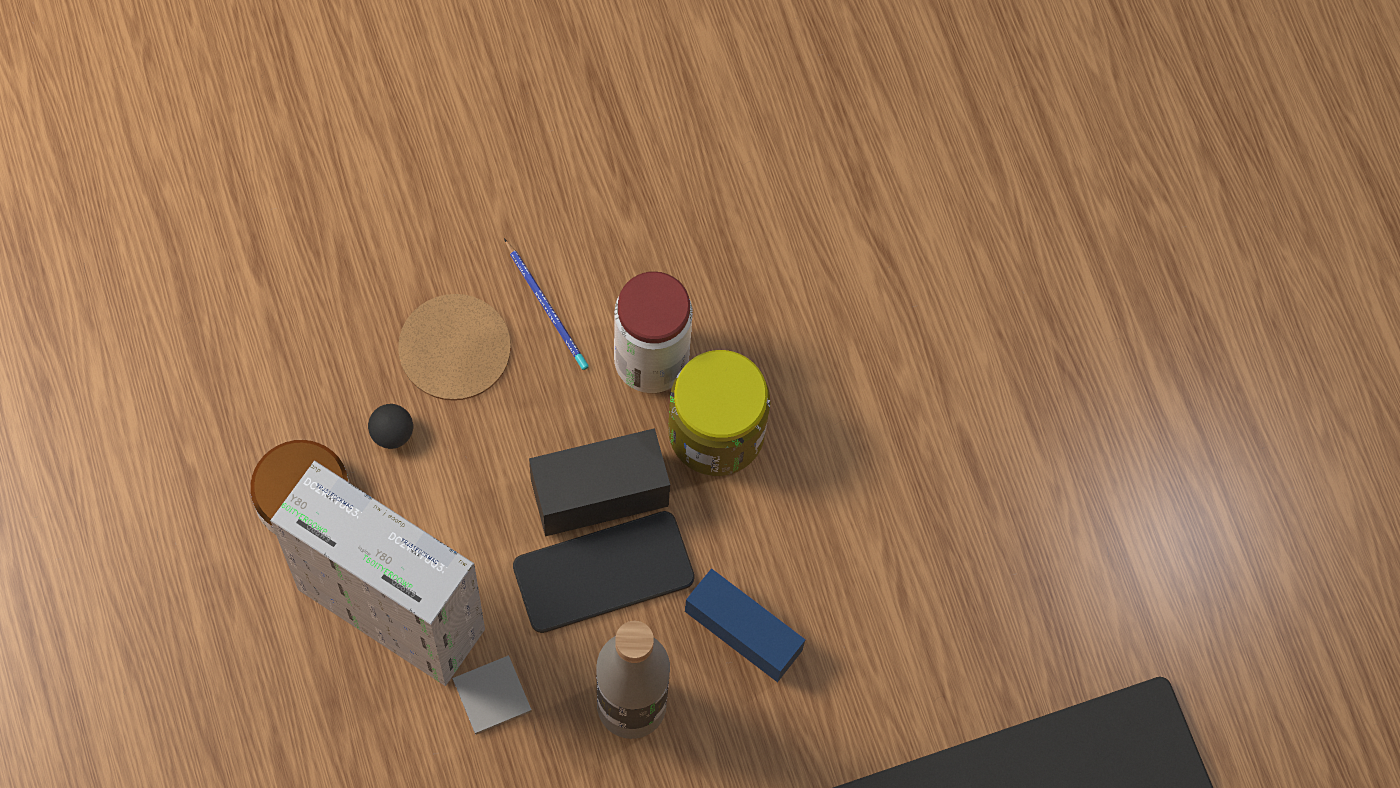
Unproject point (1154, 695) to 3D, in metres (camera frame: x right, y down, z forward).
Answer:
(0.393, 0.261, 2.400)

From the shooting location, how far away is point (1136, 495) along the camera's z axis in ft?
8.109

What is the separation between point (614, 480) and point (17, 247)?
59.5 cm

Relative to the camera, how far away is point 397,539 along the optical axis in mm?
2214

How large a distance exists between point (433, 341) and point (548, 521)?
0.212 m

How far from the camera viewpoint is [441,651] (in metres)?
2.291

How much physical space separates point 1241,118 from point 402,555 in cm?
92.2

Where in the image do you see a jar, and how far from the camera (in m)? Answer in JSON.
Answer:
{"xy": [652, 331], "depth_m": 2.358}

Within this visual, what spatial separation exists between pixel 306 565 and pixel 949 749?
569 mm

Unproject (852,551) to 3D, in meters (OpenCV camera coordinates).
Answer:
(0.134, 0.139, 2.446)

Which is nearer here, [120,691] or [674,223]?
[120,691]

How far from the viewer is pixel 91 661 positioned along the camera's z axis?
2.392m

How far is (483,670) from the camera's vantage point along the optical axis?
239.3cm

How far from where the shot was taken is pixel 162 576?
7.934 feet

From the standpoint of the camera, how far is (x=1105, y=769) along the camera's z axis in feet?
7.800

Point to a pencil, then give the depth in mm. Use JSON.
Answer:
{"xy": [547, 307], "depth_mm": 2505}

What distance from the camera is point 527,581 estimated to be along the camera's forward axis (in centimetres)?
241.9
